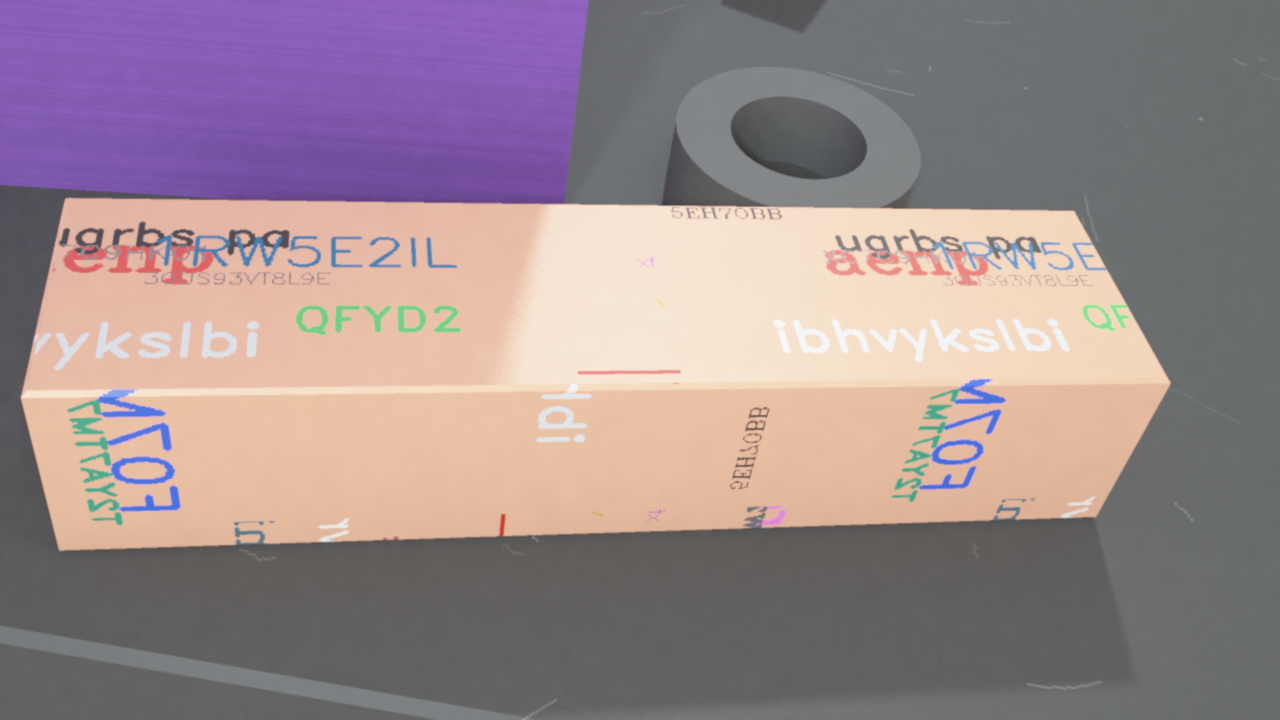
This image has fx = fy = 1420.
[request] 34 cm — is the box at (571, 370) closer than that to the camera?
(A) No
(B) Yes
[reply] (B) Yes
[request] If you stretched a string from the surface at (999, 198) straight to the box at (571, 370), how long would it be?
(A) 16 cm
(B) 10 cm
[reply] (A) 16 cm
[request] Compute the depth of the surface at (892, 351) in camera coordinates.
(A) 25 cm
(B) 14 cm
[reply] (A) 25 cm
